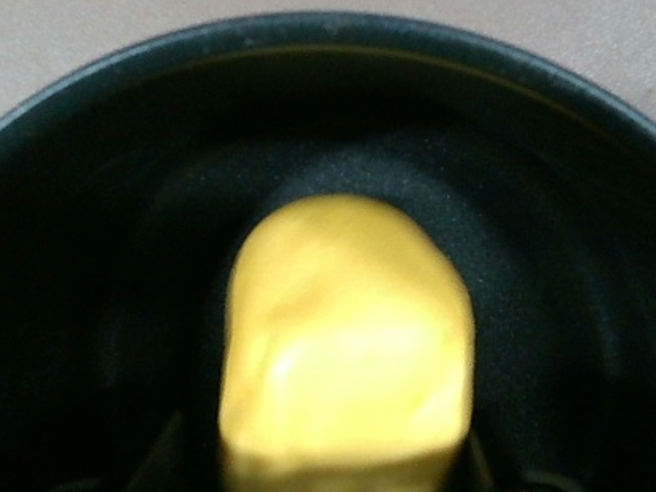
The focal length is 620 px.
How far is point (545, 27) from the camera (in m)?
0.17
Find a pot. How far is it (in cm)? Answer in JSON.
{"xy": [26, 235], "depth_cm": 11.9}
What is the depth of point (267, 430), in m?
0.12
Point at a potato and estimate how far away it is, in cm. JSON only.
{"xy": [345, 379], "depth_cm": 12.3}
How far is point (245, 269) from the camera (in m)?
0.14
